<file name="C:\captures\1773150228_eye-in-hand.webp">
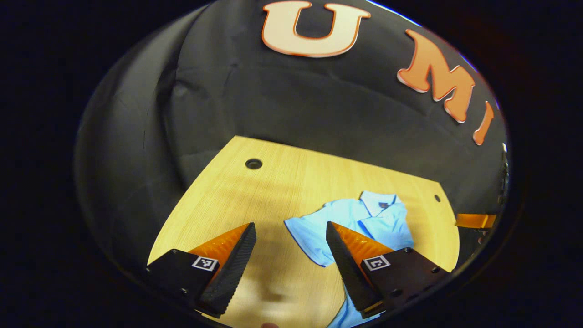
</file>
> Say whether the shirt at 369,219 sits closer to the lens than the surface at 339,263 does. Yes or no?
No
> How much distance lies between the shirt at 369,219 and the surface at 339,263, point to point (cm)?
~28.2cm
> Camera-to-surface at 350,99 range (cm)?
~35.7cm
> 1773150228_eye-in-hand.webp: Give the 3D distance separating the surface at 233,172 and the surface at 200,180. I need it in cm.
~11.0cm
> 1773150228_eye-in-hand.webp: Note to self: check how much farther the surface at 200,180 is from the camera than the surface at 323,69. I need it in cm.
~6.6cm
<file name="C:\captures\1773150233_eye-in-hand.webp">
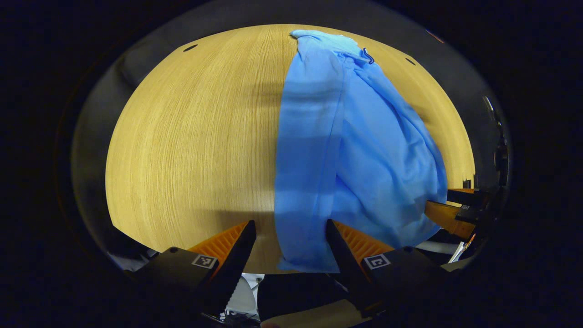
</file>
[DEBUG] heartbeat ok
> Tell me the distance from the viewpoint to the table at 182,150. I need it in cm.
~14.6cm
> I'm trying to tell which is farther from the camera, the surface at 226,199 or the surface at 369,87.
The surface at 369,87
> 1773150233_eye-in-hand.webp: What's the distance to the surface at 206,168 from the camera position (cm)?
~14.6cm
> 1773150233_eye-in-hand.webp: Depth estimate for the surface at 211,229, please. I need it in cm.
~13.9cm
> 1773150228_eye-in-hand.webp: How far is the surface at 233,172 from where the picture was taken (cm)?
~42.2cm
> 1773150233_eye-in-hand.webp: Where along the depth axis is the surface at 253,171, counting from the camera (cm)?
~14.8cm
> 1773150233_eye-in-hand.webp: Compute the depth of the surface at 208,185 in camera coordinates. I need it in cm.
~14.4cm
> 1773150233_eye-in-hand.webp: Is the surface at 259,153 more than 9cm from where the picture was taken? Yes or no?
Yes
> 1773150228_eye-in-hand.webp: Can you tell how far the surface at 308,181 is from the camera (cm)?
~42.9cm
